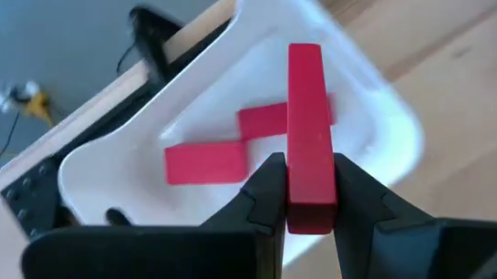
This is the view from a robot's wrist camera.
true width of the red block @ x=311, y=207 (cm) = 1.4
